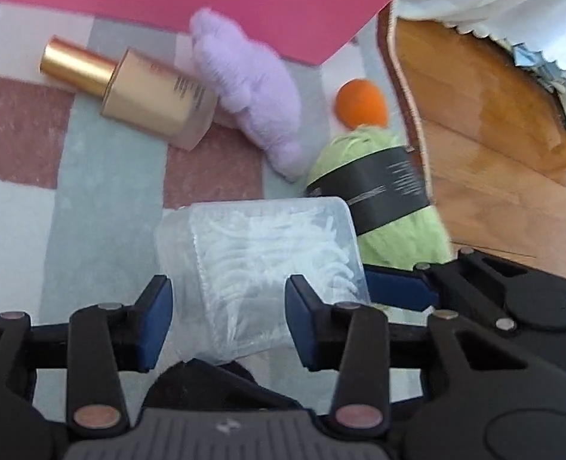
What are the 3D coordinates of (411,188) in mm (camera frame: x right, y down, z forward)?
(79, -24, 264)

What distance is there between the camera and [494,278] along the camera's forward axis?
17.7 cm

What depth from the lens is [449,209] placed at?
41.1cm

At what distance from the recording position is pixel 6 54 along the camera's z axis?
0.727ft

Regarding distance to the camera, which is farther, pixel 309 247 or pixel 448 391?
pixel 309 247

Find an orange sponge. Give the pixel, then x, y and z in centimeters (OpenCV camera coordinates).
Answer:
(362,102), at (6.3, -9.8, 33.6)

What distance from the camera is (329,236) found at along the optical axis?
0.612ft

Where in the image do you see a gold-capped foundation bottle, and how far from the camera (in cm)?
[138, 90], 23.3 cm

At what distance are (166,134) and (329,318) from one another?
18.2 centimetres

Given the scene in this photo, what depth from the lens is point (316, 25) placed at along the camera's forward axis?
0.307 metres

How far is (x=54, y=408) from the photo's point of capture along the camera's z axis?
0.606 feet

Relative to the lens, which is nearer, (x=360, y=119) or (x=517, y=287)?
(x=517, y=287)

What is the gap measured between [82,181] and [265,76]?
0.125 m

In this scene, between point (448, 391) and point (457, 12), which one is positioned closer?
point (448, 391)

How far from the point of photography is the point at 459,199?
427 millimetres

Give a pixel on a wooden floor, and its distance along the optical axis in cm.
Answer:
(520, 150), 55.7 cm

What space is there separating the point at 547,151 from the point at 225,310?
667 millimetres

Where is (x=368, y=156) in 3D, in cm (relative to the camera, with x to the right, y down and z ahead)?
(5.1, -4.3, 26.1)

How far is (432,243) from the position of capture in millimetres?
263

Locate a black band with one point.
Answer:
(388, 198)

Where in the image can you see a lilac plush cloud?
(251, 90)

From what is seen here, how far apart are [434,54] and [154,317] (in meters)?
0.518
